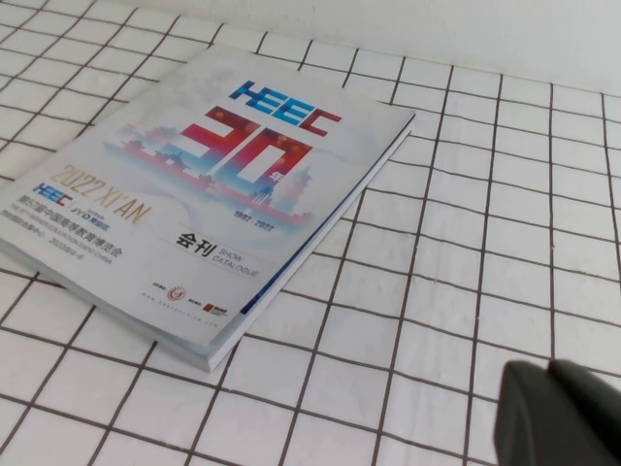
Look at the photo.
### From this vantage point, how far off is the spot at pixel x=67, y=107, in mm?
Around 519 mm

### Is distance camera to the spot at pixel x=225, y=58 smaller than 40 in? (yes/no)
Yes

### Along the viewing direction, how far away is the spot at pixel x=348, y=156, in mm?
Around 481 mm

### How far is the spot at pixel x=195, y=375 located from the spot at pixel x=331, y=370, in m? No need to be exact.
Around 0.08 m

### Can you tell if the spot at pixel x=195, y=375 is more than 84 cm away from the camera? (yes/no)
No

